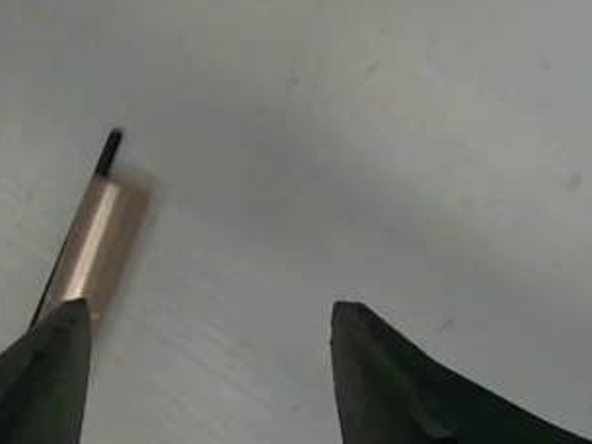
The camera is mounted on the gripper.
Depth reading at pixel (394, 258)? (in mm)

276

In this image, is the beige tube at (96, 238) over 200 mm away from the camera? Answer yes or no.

Yes.

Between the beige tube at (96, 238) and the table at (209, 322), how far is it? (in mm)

52

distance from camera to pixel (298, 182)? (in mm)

273

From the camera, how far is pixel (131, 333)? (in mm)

280

